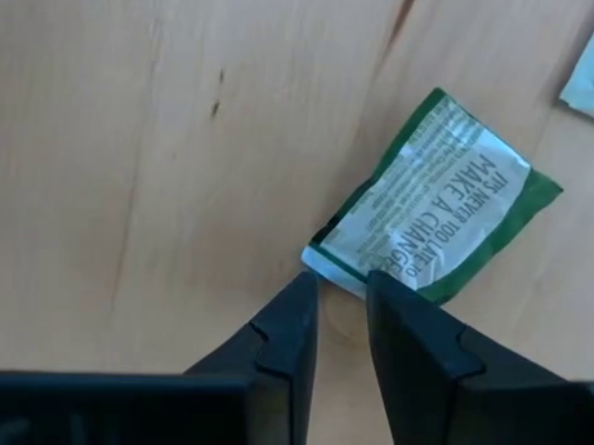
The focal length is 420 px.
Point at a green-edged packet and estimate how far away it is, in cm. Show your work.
Pixel: (428, 232)
Opposite edges: (372, 175), (483, 266)
Span in the image = sqrt((483 - 372)**2 + (266 - 175)**2) = 144 px
Actual span ~ 3.7 cm
Distance = focal length * actual span / span in the image = 420 * 3.7 / 144 = 10.8 cm
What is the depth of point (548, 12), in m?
0.10
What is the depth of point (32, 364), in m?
0.10
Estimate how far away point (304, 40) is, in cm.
9.4
